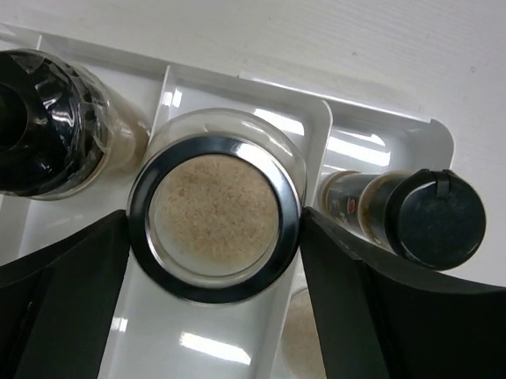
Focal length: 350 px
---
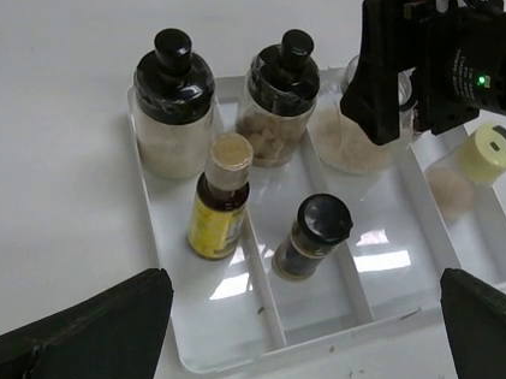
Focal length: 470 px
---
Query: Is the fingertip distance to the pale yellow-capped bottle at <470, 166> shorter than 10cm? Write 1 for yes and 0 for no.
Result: 0
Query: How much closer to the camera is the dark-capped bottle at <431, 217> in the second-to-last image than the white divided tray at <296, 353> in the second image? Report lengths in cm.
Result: 26.7cm
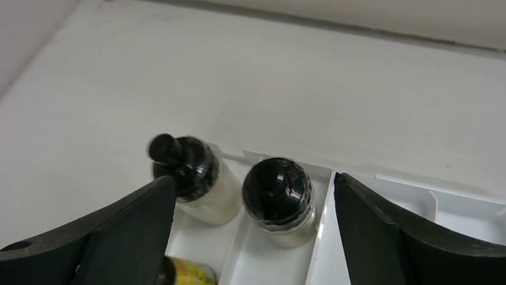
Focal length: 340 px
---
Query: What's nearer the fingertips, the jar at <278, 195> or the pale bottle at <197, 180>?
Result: The jar
